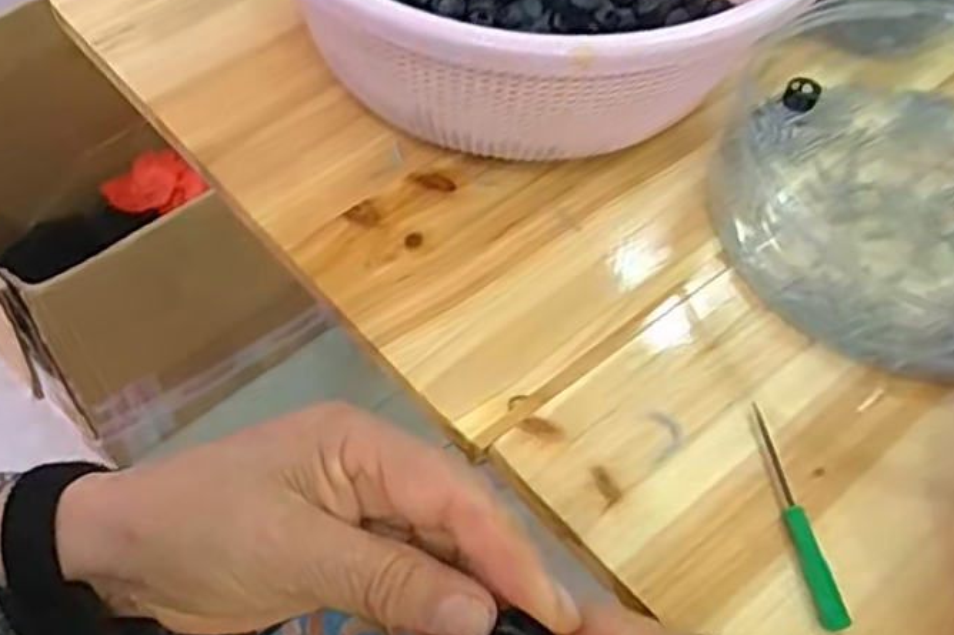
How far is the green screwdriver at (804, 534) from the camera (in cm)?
35.5
